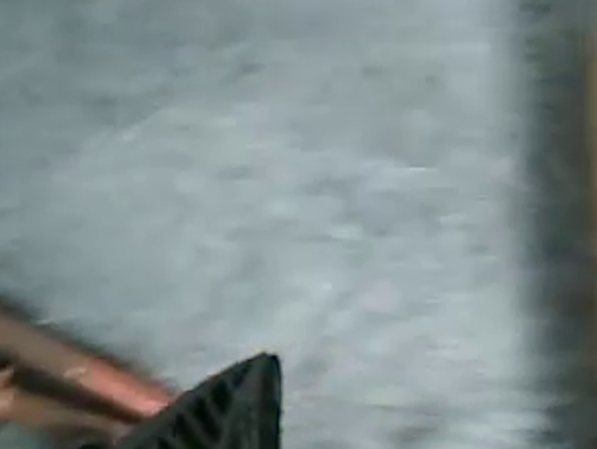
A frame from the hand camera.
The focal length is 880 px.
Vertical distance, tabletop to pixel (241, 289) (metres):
0.000
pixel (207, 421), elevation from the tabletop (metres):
0.124
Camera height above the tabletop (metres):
0.231
